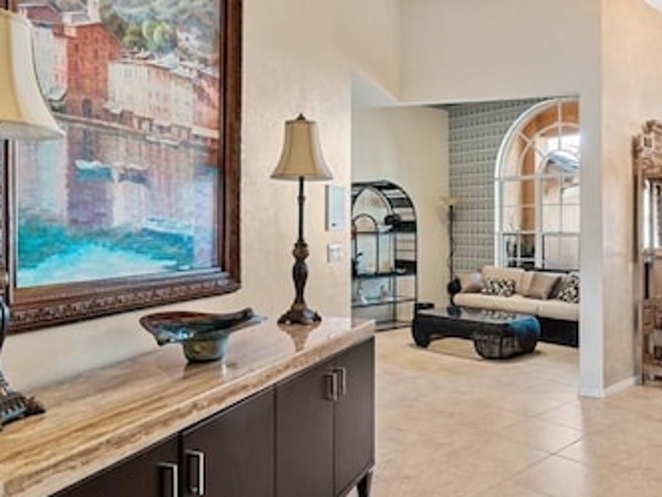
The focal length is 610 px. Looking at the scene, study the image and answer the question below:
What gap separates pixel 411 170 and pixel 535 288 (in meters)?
2.74

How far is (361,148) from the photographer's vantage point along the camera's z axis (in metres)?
8.60

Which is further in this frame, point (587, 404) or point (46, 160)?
point (587, 404)

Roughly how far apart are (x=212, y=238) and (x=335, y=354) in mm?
759

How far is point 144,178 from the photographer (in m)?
2.47

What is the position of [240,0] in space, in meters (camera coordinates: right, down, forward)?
(-0.41, -1.18, 3.01)

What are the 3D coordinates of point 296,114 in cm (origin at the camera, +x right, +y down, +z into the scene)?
(-18, -76, 356)

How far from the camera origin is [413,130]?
9306mm

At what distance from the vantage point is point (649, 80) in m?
5.15

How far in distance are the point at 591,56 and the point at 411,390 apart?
123 inches

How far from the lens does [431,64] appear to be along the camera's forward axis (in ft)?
17.1

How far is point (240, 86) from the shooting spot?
3.01 m

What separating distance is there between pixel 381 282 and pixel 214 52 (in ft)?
20.7

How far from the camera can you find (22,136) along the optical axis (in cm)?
173

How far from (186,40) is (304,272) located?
1.19 meters

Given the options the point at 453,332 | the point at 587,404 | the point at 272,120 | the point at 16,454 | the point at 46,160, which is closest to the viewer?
the point at 16,454

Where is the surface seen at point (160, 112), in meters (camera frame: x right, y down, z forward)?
(-0.65, -0.53, 2.55)

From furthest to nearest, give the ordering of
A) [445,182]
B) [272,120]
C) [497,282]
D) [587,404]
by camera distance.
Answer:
[445,182] > [497,282] > [587,404] > [272,120]

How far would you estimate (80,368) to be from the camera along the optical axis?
7.24 ft

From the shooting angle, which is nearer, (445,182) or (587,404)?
(587,404)

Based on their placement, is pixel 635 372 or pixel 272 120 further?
pixel 635 372

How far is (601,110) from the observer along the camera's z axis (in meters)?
4.60

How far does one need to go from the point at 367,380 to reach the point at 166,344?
3.63ft
